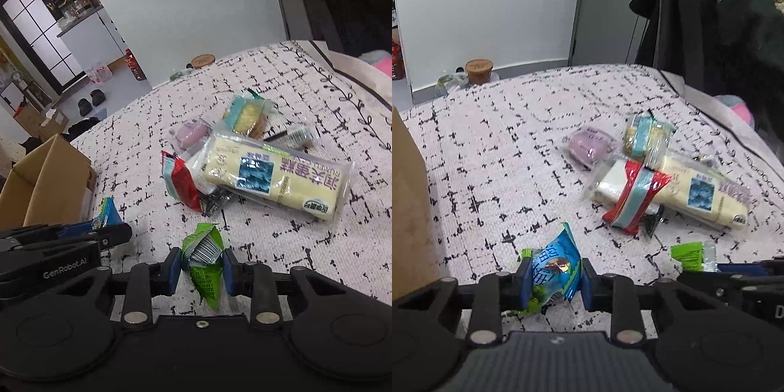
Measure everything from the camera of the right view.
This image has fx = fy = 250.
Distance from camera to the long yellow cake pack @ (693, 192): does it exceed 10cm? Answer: Yep
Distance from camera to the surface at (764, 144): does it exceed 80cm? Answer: Nope
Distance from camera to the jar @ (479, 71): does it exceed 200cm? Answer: Nope
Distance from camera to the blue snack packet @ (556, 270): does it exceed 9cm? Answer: Yep
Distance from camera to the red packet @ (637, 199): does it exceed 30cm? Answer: Nope
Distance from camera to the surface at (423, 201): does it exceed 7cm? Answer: Yep
